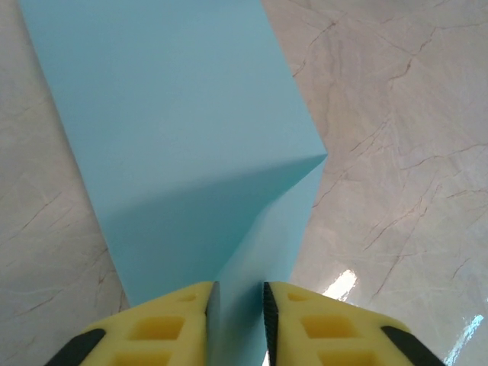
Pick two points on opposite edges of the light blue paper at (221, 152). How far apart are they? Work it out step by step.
Physical size ~ 10.4 cm
Endpoints: (90, 201), (310, 120)
Size in pixels = sqrt((310 - 90)**2 + (201 - 120)**2) = 234 px
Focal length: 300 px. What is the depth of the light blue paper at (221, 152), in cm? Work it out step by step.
Depth = focal length * physical size / size in pixels = 300 * 10.4 / 234 = 13.3 cm
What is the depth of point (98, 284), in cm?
10.4
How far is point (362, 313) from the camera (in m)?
0.068
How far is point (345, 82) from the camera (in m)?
0.161
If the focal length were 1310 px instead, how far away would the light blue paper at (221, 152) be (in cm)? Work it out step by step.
Depth = focal length * physical size / size in pixels = 1310 * 10.4 / 234 = 58.2 cm
